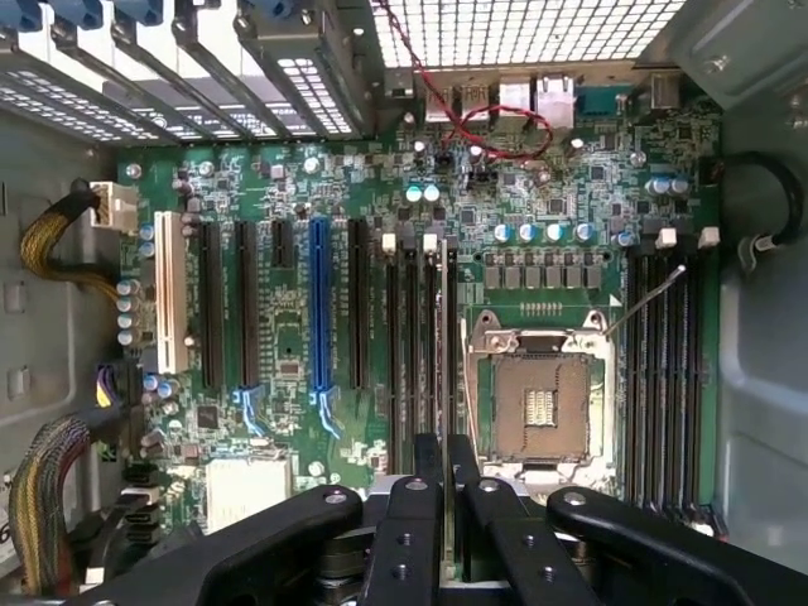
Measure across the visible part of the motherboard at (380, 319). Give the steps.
Real size ~ 32.0 cm
Edges: (120, 331), (717, 304)
Size in pixels = sqrt((717 - 120)**2 + (331 - 304)**2) = 598 px
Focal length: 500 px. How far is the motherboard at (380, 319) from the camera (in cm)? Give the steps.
Depth = focal length * real size / size in pixels = 500 * 32.0 / 598 = 26.8 cm
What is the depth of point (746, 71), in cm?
18.0
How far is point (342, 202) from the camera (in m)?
0.27
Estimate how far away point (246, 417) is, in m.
0.26
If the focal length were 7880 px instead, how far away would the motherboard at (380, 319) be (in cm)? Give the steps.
Depth = focal length * real size / size in pixels = 7880 * 32.0 / 598 = 421.7 cm
